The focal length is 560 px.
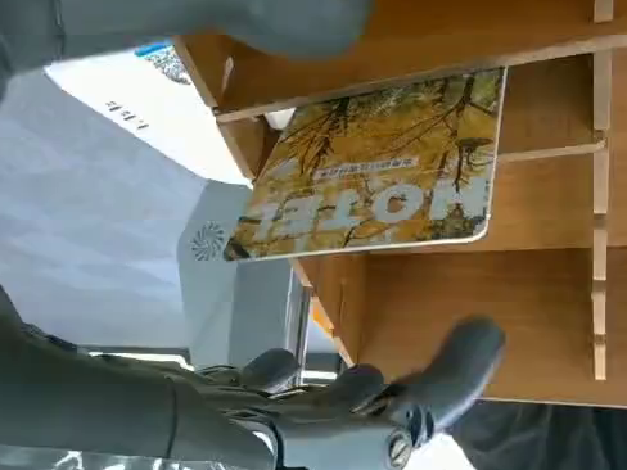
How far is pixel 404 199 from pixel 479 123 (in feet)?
0.076

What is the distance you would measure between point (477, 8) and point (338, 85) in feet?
0.115

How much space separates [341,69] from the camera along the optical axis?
0.134 meters

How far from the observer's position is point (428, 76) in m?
0.124

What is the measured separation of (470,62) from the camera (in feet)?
0.389

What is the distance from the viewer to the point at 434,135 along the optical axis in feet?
0.355

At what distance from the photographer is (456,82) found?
0.120 metres

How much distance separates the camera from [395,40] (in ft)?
0.427

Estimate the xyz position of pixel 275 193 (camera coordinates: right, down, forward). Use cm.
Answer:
(-0.8, -0.9, 11.6)

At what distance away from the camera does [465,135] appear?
10.4cm

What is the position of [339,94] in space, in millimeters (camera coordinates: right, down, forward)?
(6, -33, 134)

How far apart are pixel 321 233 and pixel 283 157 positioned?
3.2 centimetres

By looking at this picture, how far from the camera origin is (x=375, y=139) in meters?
0.115

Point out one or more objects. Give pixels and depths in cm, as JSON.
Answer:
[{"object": "card", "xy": [379, 168], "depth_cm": 10.7}]
